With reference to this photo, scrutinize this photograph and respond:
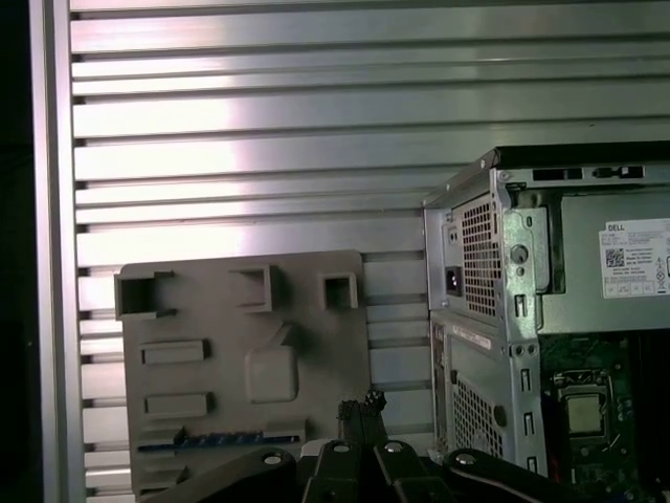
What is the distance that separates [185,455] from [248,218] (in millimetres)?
219

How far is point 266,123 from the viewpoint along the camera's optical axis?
386 millimetres

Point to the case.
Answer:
(492, 315)

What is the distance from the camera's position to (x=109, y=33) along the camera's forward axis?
38.5cm

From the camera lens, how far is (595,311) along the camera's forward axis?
0.742 feet

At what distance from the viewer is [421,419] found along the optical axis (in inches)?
14.92

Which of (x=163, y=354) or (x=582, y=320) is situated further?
(x=163, y=354)

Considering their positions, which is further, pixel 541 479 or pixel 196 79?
pixel 196 79

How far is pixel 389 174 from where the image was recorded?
38.7 cm

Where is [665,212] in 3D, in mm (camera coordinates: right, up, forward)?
(184, 24, 228)

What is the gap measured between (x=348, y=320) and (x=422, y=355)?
0.077 meters

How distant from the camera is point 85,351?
0.375m

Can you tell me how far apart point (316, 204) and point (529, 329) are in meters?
0.225

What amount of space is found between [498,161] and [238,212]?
0.243 m

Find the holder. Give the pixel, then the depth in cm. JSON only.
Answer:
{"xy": [268, 289], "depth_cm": 33.5}

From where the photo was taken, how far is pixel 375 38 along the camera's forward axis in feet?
1.280

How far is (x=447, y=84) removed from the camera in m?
0.391

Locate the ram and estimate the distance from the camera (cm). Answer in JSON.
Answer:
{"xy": [221, 443], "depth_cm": 35.0}

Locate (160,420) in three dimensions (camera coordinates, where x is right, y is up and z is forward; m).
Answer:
(-0.155, -0.146, 0.364)

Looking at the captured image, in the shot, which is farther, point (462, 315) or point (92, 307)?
point (92, 307)
